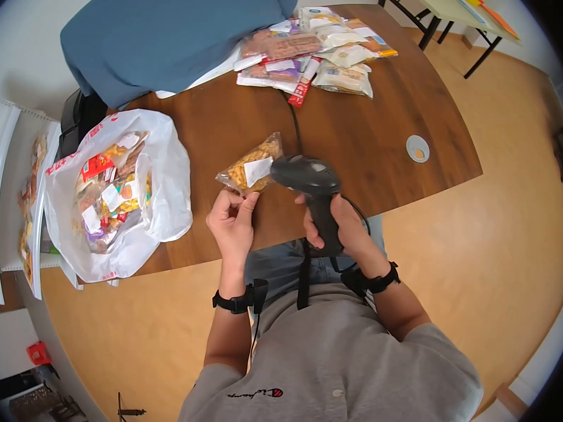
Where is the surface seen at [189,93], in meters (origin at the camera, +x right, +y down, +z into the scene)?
(-0.213, -0.280, 0.423)

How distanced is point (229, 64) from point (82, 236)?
60.0 centimetres

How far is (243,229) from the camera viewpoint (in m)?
0.332

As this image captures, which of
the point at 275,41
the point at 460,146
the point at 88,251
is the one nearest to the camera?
the point at 275,41

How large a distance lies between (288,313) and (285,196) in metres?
0.252

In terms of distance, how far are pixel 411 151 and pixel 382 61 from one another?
9.07 inches

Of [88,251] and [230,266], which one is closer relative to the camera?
[230,266]

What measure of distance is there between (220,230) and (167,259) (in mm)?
183

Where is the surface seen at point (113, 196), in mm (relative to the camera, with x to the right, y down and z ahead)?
(-367, -32, 366)

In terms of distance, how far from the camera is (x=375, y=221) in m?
0.542

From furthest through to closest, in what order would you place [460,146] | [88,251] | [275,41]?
1. [88,251]
2. [460,146]
3. [275,41]

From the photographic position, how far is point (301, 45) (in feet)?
1.024

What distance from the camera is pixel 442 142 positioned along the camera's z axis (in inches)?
13.92

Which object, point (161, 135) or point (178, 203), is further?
point (161, 135)

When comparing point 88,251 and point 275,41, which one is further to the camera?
point 88,251

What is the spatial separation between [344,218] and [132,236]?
0.425 metres

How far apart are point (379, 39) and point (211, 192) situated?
53.6 cm

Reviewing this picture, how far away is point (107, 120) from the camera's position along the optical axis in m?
0.308

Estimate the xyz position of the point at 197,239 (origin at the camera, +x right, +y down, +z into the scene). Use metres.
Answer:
(-0.166, 0.057, 0.405)

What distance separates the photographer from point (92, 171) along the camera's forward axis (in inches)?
14.72

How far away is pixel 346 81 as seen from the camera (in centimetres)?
35.5

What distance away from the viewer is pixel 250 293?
38.4 centimetres

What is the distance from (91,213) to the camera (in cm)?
35.2
